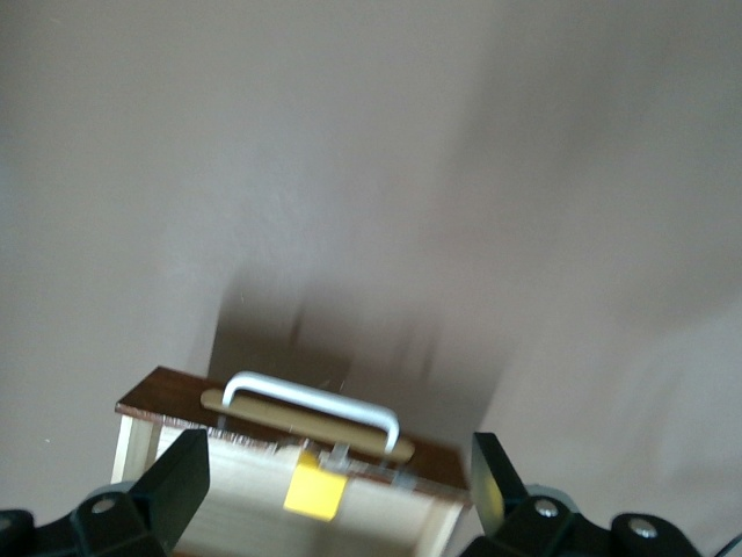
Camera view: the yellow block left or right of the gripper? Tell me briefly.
Easy: left.
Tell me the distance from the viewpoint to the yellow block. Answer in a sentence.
The camera is 41.2 centimeters from the yellow block.
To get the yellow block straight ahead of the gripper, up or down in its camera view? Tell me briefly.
Direction: down.
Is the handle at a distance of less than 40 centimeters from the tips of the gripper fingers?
yes
